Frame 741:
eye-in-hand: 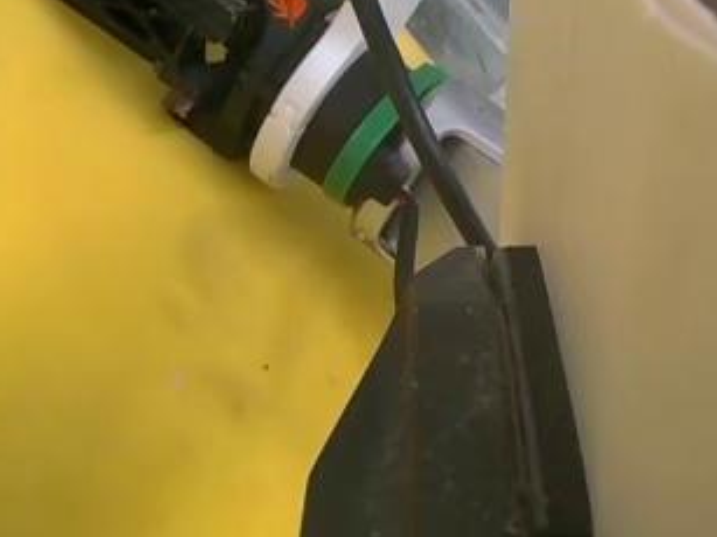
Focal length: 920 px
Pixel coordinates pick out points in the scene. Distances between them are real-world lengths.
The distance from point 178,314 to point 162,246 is 22 mm.
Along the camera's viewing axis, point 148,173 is 268 mm out.
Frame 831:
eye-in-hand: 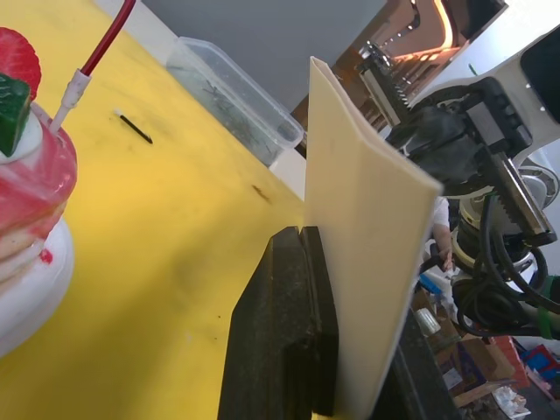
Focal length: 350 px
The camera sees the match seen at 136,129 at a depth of 298 mm.
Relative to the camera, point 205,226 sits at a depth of 275 mm.
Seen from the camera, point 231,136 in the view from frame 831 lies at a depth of 450 mm.
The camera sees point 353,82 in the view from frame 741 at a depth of 264 mm.
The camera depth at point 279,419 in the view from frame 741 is 246 mm.
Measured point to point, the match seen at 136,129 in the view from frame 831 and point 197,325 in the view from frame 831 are 183 mm apart.
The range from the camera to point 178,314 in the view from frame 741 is 243 mm.
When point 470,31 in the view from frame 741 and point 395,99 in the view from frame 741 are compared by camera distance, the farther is point 470,31 in the view from frame 741.
